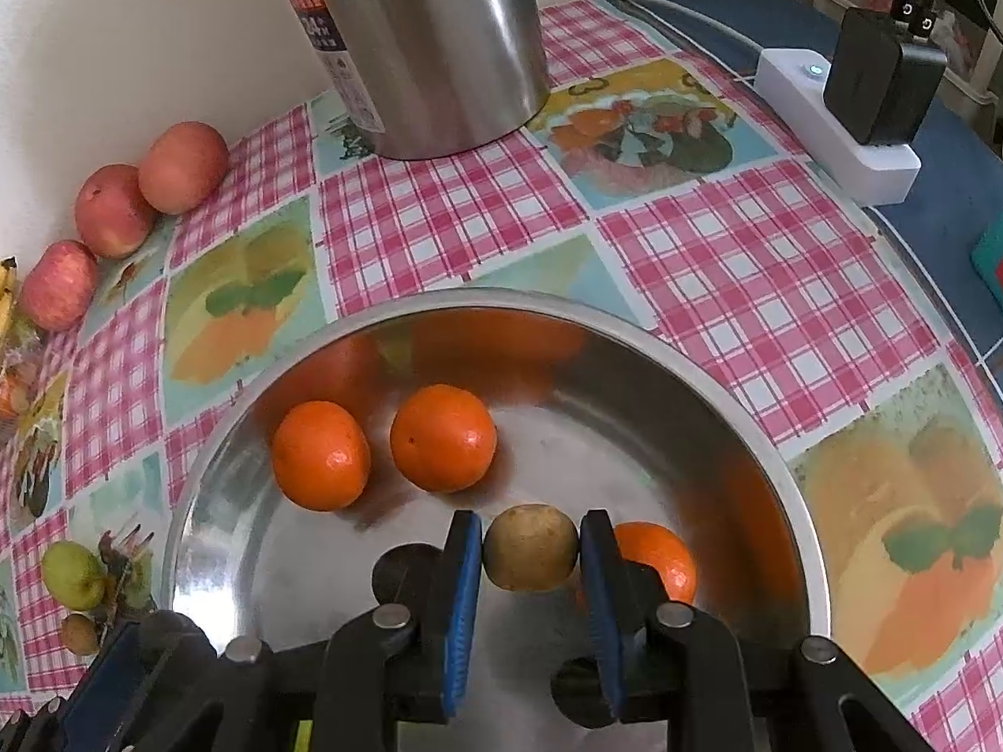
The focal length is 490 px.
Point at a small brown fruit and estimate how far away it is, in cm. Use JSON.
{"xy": [532, 548], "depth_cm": 11.9}
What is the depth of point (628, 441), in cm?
16.4
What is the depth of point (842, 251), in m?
0.183
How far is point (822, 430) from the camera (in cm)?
15.8
